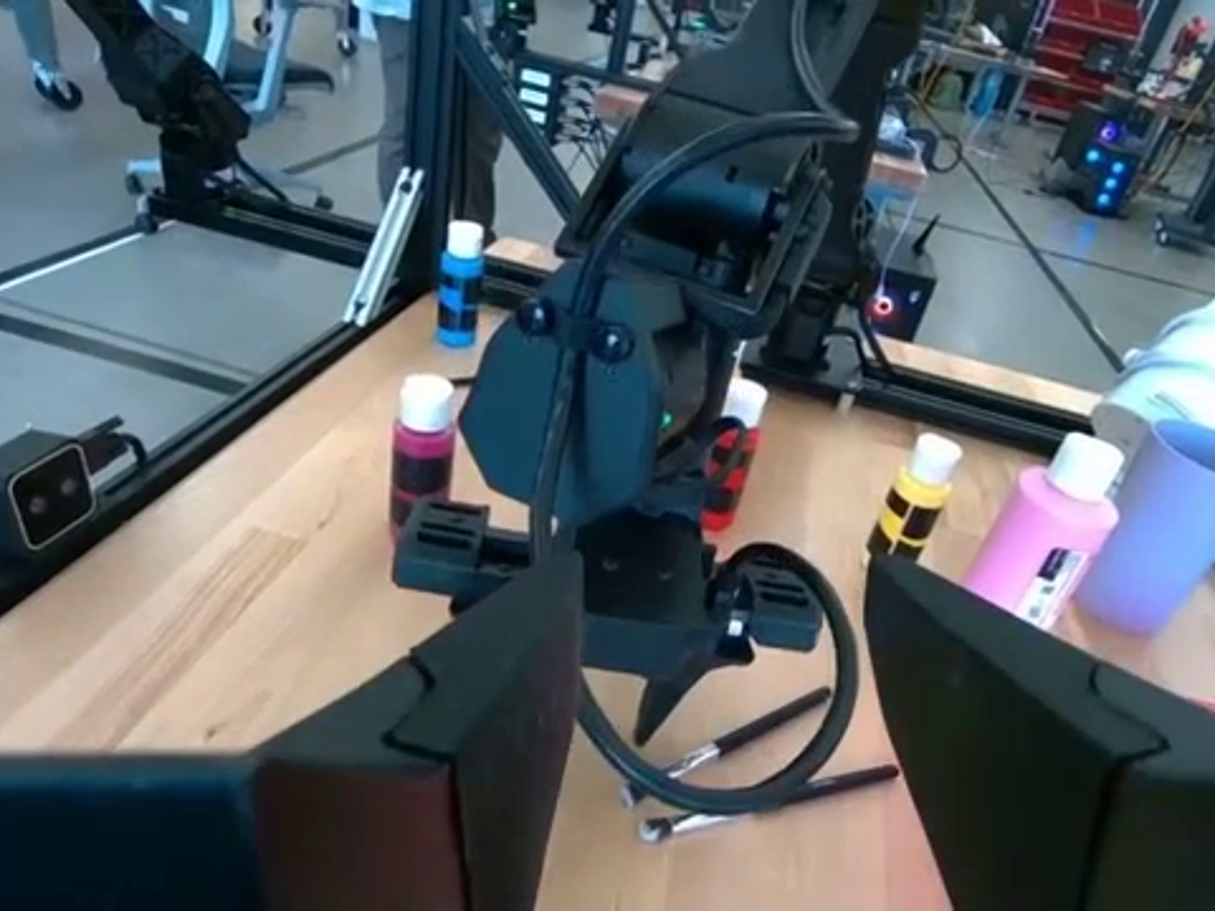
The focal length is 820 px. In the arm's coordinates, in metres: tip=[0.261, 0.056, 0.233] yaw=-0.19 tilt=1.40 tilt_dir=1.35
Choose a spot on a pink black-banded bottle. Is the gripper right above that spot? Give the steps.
Pink black-banded bottle: at (426, 433)
Where the gripper would land: below the image
Gap right in the image ≈ -0.106 m
Gap up in the image ≈ 0.297 m
Image right, in the arm's axes = (cos(yaw), sin(yaw)) = (cos(-0.19), sin(-0.19)) = (0.982, -0.189)
Image up, in the arm's axes = (-sin(yaw), cos(yaw)) = (0.189, 0.982)
Move = gap right · image right + gap up · image up = -0.106 · (0.982, -0.189) + 0.297 · (0.189, 0.982) = (-0.048, 0.312) m
New position = tip + move = (0.261, 0.056) + (-0.048, 0.312) = (0.213, 0.368) m
Length of the move = √((-0.048)² + 0.312²) = 0.316 m
Lined up (within 0.02 m)? 0.316 ≥ 0.02, so no
